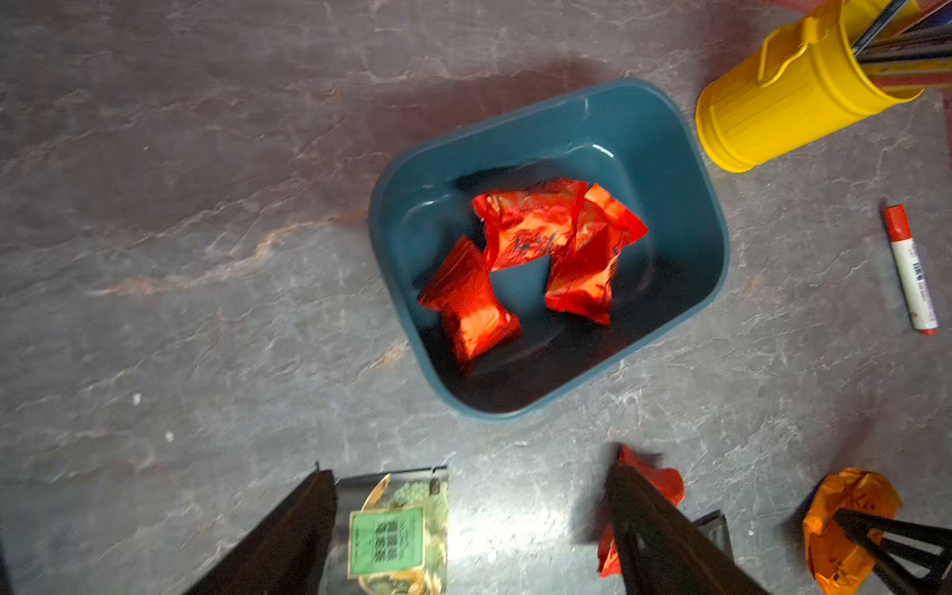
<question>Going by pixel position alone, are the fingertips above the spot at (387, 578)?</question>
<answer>Yes.</answer>
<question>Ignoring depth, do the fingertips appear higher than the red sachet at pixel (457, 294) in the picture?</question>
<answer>No.</answer>
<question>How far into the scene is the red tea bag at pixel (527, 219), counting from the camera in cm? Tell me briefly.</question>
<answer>23.4 centimeters or so.</answer>
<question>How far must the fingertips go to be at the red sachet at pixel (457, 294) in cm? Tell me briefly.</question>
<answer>approx 13.3 centimeters</answer>
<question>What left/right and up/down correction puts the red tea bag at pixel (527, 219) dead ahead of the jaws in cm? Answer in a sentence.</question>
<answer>Jog 3.8 centimeters right and 2.6 centimeters up.</answer>
